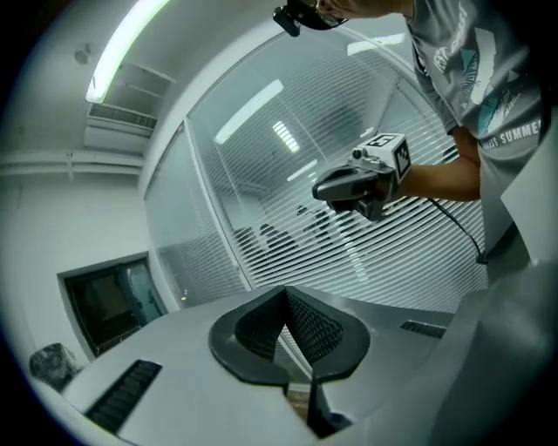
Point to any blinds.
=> <288, 253>
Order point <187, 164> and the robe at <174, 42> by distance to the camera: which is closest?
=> I don't see a robe.
